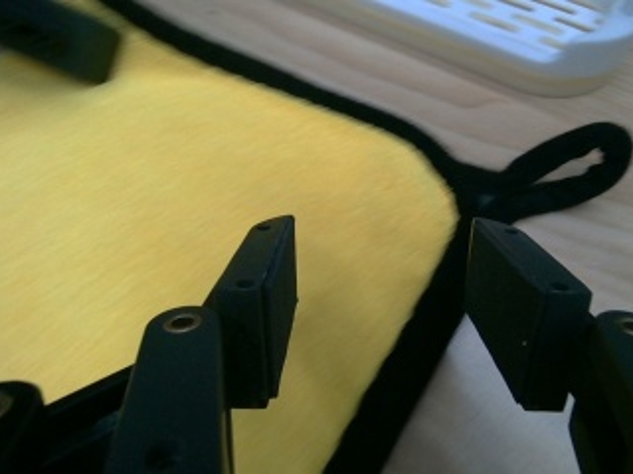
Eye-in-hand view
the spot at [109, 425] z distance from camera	6 centimetres
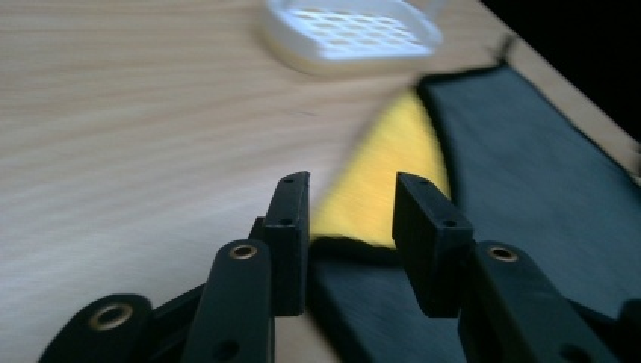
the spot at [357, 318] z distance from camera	14 centimetres
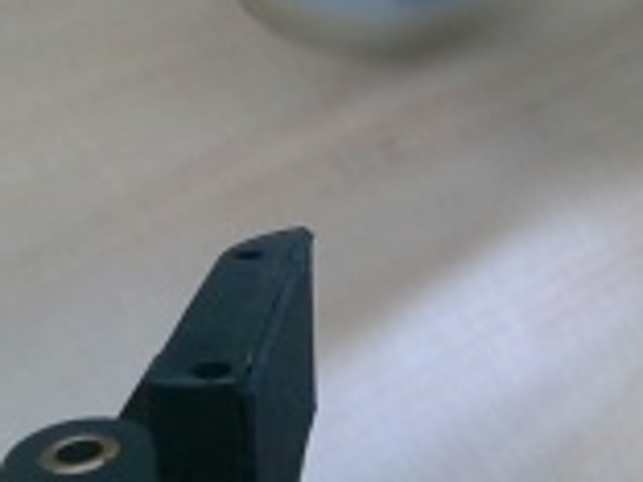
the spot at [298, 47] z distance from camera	24 centimetres
